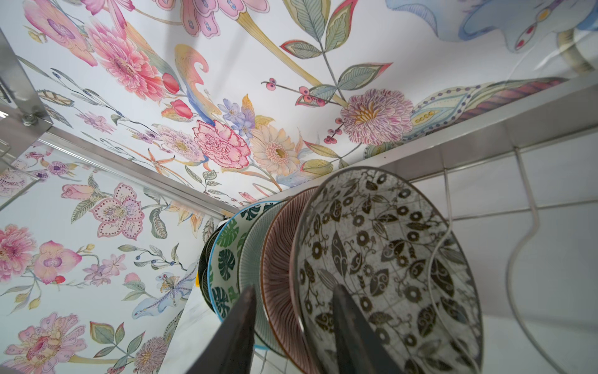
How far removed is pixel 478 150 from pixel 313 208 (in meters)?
0.117

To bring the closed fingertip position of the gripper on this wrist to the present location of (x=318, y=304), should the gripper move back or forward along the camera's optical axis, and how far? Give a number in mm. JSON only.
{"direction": "forward", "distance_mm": 27}

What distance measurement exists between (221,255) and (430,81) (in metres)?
0.268

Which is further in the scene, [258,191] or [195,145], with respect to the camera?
[258,191]

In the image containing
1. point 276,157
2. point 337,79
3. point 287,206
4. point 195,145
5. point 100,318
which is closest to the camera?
point 287,206

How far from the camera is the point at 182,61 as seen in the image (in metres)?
0.291

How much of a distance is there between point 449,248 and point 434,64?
0.546 ft

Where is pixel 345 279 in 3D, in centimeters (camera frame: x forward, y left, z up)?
(14.8, -3.9, -6.8)

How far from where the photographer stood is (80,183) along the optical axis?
65.4 centimetres

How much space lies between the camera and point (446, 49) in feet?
0.631

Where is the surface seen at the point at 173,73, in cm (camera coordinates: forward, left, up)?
(31.3, 17.6, 14.6)

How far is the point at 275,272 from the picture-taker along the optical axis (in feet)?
0.403

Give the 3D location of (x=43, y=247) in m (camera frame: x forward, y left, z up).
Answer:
(0.584, 0.692, -0.186)

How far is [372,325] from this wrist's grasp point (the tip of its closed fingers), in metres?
0.084

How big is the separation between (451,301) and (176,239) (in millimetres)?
835

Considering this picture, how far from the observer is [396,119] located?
10.34 inches

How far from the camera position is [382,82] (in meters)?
0.235

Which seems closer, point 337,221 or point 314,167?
point 337,221

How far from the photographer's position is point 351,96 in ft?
0.851

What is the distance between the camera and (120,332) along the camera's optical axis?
0.633 metres

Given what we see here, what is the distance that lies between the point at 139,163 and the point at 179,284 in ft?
1.349

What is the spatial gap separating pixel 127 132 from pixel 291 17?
506 millimetres

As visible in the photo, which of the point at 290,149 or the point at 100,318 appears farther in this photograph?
the point at 100,318

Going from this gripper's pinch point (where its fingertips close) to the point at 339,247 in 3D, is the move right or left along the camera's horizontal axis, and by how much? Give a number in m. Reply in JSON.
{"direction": "right", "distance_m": 0.036}

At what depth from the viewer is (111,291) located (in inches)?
25.26

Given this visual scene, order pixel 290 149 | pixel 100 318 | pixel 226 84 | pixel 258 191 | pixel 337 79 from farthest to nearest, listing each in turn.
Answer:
pixel 100 318, pixel 258 191, pixel 290 149, pixel 226 84, pixel 337 79

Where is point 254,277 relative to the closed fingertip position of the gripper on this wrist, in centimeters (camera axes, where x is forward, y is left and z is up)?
(5.8, 2.5, -1.8)
